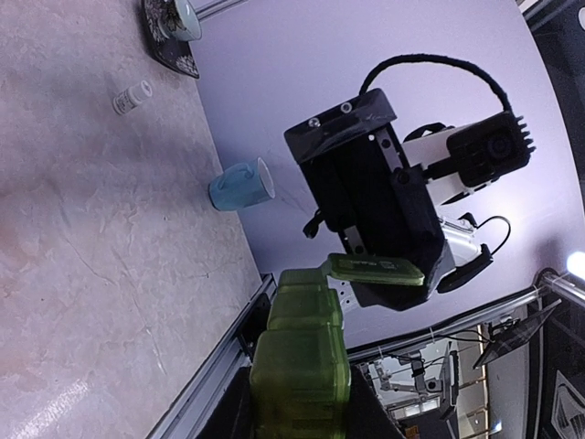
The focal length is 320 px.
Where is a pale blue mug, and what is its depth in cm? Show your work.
Position in the image: (247, 185)
Opposite edges: (234, 164), (246, 206)
Size in the image = √((246 - 234)² + (206 - 164)²) = 44 px
Actual size ≈ 7.9 cm
Depth = focal length · actual size / size in the image = 320 · 7.9 / 44 = 57.5 cm
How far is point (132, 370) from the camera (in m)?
0.267
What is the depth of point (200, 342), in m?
0.405
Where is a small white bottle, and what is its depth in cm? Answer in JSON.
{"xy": [134, 95], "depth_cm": 36.2}
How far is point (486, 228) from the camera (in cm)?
73.0
